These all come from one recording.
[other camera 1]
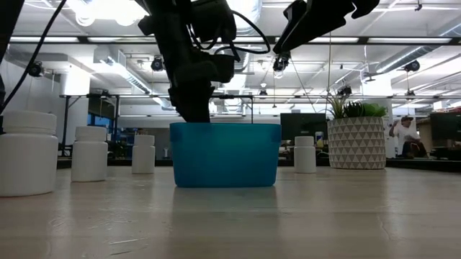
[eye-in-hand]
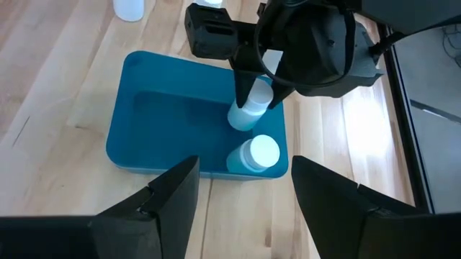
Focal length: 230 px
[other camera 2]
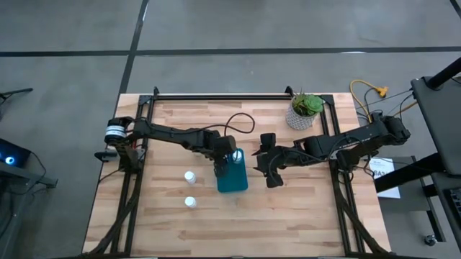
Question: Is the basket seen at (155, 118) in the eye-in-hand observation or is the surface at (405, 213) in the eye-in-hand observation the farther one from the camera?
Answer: the basket seen at (155, 118) in the eye-in-hand observation

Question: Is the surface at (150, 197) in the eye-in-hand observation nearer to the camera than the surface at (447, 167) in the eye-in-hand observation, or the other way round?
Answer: the surface at (150, 197) in the eye-in-hand observation

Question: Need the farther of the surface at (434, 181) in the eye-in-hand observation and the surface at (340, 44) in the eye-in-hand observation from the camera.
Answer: the surface at (434, 181) in the eye-in-hand observation

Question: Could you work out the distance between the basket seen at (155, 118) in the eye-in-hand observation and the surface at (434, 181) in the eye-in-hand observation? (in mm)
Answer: 2210 millimeters

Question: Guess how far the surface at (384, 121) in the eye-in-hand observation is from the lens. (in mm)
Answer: 449 millimeters

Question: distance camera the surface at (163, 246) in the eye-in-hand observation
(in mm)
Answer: 58 millimeters

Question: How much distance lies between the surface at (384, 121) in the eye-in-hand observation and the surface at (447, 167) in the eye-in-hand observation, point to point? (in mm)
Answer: 2015 millimeters

